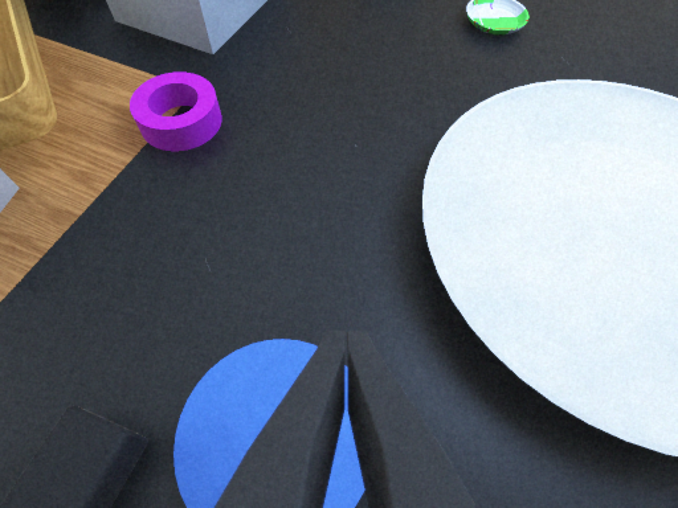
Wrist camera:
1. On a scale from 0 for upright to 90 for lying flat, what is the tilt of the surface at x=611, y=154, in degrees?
90 degrees
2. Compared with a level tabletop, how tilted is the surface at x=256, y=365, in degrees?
0 degrees
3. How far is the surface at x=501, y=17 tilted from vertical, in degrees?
90 degrees
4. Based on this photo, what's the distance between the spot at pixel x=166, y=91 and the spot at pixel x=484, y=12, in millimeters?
268 millimeters
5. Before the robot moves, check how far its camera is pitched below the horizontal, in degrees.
60 degrees
